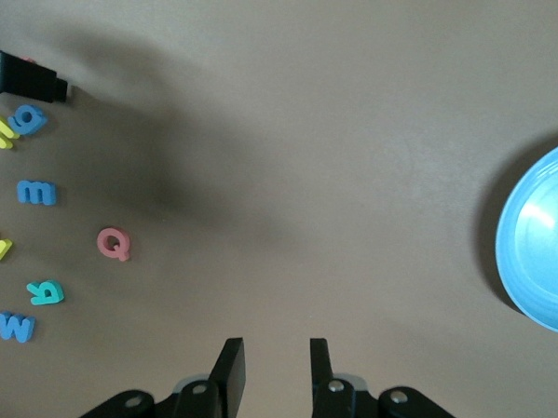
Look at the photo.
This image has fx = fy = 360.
To aim at the blue plate seen at column 545, row 249, where should the TCP go, across and up or down, in centimetres? Tell me briefly.
You'd go 25cm right and 1cm up.
Question for the scene: gripper goes 10cm ahead in its facing direction — is the blue plate seen at column 545, row 249 still beyond it? Write 1 for yes and 0 for no.
1
